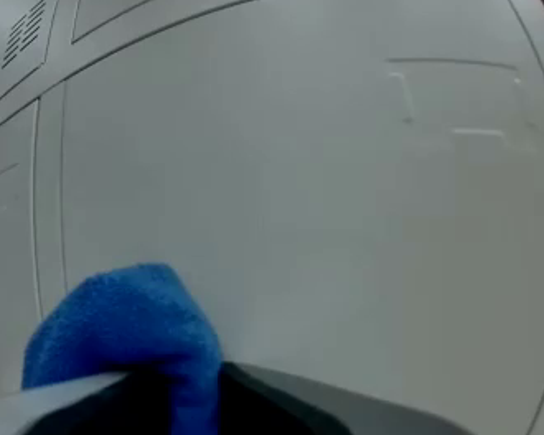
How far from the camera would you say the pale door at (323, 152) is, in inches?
3.8

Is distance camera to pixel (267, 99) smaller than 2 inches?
No

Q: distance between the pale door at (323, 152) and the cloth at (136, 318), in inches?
3.7

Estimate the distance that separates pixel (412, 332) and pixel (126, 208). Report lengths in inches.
5.3

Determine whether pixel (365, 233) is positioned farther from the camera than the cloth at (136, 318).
Yes

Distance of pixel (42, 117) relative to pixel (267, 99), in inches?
6.1

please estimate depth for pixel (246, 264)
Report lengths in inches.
3.9

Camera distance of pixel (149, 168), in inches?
4.2

